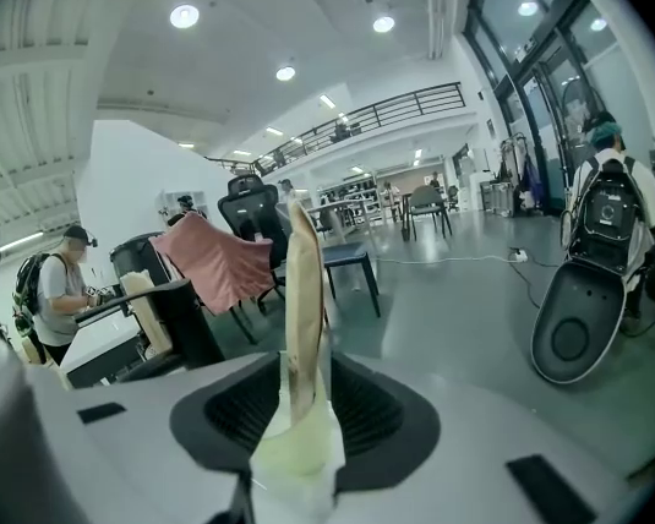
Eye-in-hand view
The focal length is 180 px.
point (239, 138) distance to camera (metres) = 6.5
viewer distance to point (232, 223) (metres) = 1.4
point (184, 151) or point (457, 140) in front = point (184, 151)
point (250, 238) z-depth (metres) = 1.5
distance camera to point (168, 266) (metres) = 1.7
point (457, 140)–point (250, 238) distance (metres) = 6.6
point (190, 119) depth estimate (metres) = 4.5
